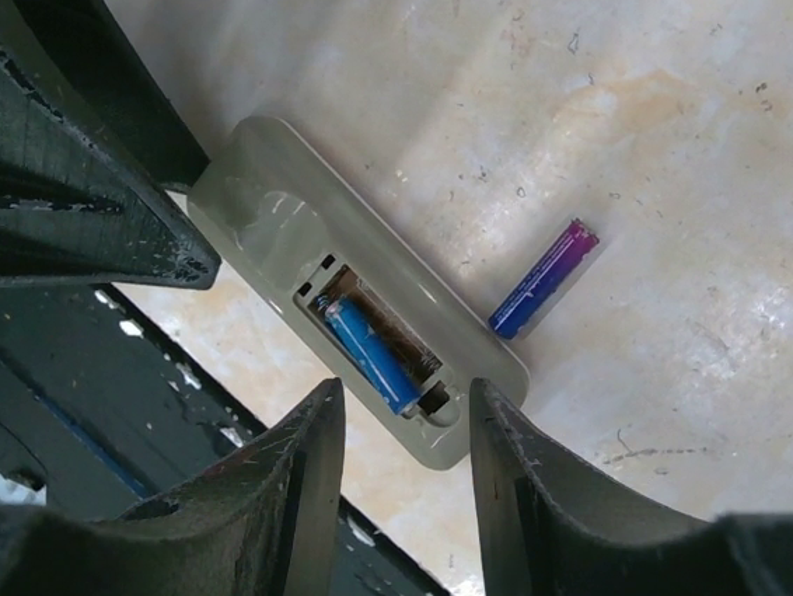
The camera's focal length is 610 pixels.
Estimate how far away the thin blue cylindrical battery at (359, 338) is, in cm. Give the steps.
True size ≈ 4.2 cm
Opposite edges: (332, 302), (409, 405)
Size in the image = √((409 − 332)² + (405 − 302)²) = 129 px
Depth = focal length × true size ÷ size in the image = 610 × 4.2 ÷ 129 = 19.9 cm
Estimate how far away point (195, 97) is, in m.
0.220
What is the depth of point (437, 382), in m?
0.195
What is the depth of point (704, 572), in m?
0.036
